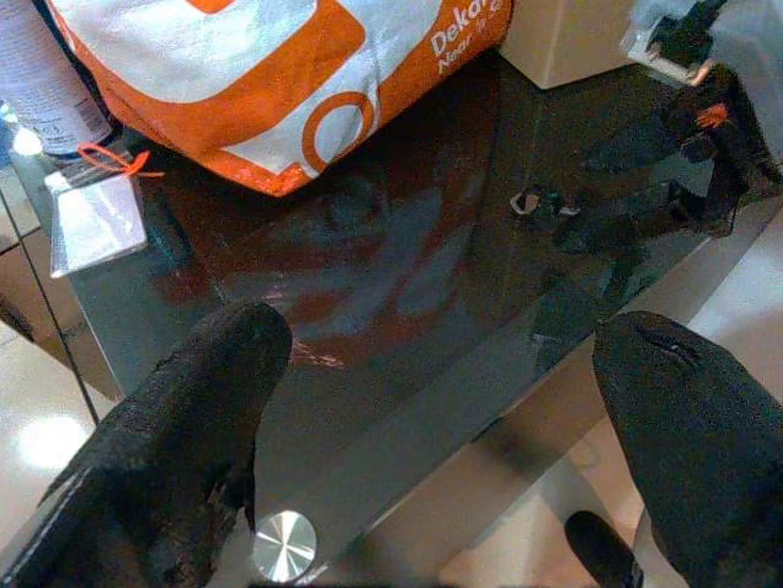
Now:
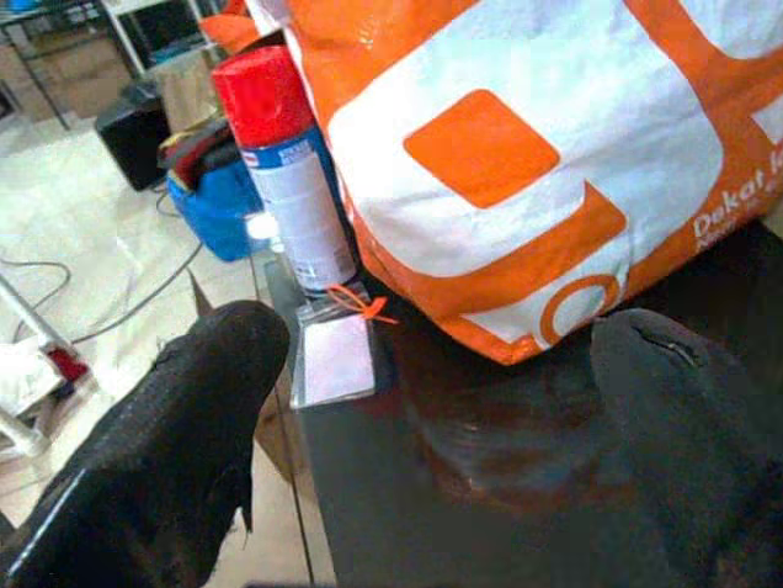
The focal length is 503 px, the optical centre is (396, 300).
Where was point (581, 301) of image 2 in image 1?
[338, 123]
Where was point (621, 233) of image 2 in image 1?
[362, 46]
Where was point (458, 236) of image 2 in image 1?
[192, 50]
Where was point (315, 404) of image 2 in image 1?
[78, 270]
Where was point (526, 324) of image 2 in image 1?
[289, 152]
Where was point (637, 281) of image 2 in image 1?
[389, 103]
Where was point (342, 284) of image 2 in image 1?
[96, 143]
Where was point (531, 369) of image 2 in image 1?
[306, 200]
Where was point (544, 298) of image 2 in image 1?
[300, 121]
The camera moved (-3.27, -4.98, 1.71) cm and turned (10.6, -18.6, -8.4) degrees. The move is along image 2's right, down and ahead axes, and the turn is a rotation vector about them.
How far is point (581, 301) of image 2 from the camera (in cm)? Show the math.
Match in image 1: (338, 123)
Lens distortion: small
Corrected for the turn = (338, 123) rotated by (-10.6, 18.6, 8.4) degrees = (521, 225)
Parallax in y = 225 - 301 = -76 px
Pixels from centre = 225 - 300 = -75 px
Depth = (focal length * move down - pixels from centre * move ahead) / parallax = (503 * (-4.98) - (-75) * 1.71) / (-76) = (-2504.94 - (-128.25)) / (-76) = -2376.69 / (-76) = 31.3 cm
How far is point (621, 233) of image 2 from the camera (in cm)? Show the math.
Match in image 1: (362, 46)
Lens distortion: small
Corrected for the turn = (362, 46) rotated by (-10.6, 18.6, 8.4) degrees = (555, 156)
Parallax in y = 156 - 233 = -77 px
Pixels from centre = 156 - 300 = -144 px
Depth = (focal length * move down - pixels from centre * move ahead) / parallax = (503 * (-4.98) - (-144) * 1.71) / (-77) = (-2504.94 - (-246.24)) / (-77) = -2258.7 / (-77) = 29.3 cm
